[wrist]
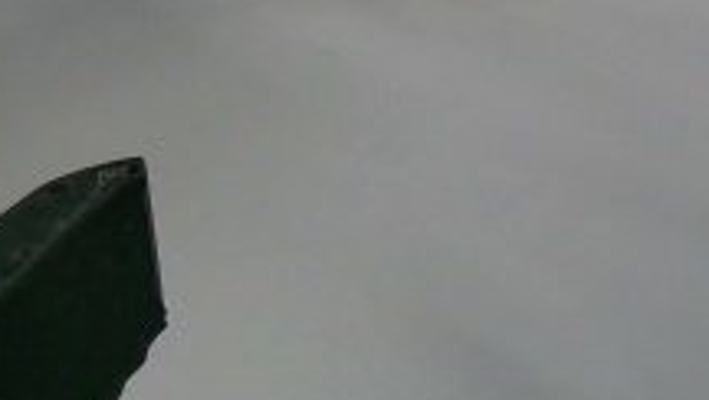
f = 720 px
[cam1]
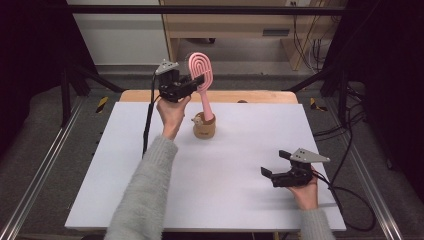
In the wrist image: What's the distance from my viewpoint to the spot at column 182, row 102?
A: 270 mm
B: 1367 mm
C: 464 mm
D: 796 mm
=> A
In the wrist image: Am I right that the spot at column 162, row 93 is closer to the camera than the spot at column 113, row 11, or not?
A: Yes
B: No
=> A
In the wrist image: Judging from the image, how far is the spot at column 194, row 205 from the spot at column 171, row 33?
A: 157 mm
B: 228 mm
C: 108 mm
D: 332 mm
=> C
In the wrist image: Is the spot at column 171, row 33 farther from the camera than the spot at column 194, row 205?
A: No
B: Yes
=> B
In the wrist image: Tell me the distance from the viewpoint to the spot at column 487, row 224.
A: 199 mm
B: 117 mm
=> A
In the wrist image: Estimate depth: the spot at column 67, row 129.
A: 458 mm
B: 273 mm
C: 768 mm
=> B
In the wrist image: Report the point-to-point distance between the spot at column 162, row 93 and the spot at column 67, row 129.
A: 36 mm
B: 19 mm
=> A
